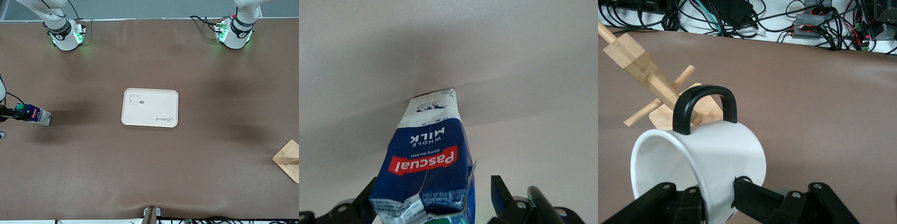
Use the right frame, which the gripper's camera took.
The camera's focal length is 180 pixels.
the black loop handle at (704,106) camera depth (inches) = 19.3
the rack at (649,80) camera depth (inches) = 7.1
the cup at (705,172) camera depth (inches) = 4.5
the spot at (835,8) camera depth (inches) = 25.4
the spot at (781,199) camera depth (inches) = 4.2
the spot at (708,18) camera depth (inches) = 22.1
